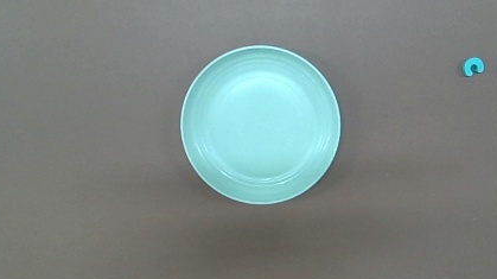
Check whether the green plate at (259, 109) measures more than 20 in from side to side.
no

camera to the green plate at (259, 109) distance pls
58.3 cm

